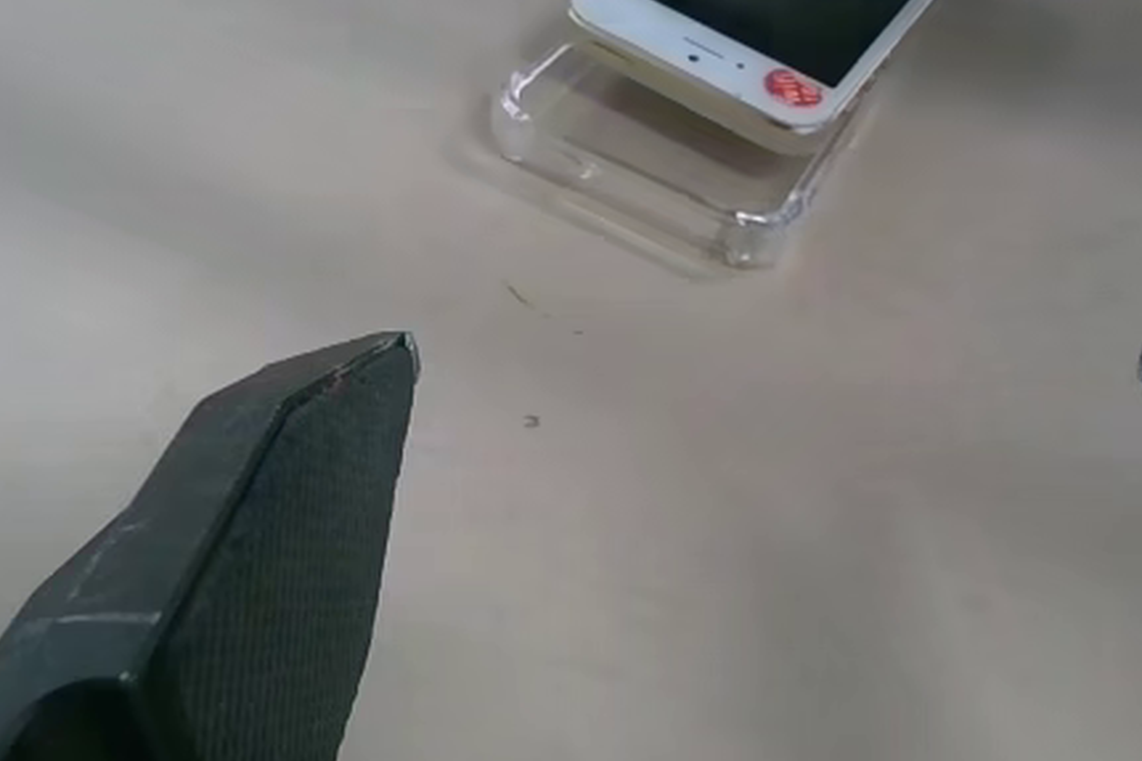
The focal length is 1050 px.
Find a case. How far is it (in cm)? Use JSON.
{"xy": [645, 163], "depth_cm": 19.4}
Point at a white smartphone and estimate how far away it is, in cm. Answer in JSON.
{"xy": [761, 9], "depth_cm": 21.0}
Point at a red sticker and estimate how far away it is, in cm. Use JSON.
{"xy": [790, 88], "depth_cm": 19.5}
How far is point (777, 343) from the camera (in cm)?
16.9
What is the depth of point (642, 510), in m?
0.142
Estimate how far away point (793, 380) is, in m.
0.163
